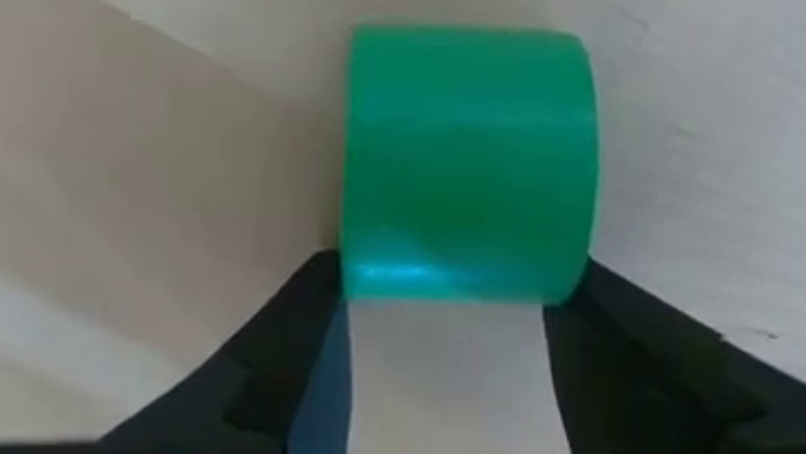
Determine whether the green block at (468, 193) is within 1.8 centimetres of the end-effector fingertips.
No

